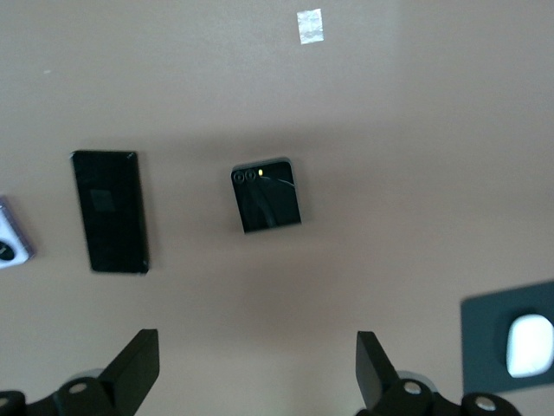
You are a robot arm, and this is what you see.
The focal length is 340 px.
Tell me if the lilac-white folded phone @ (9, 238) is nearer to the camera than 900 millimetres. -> Yes.
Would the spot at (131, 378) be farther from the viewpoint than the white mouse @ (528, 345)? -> No.
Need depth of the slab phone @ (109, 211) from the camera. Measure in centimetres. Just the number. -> 40.0
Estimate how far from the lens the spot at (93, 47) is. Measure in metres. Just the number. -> 0.346
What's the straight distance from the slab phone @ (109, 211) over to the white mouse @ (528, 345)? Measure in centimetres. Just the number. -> 61.3
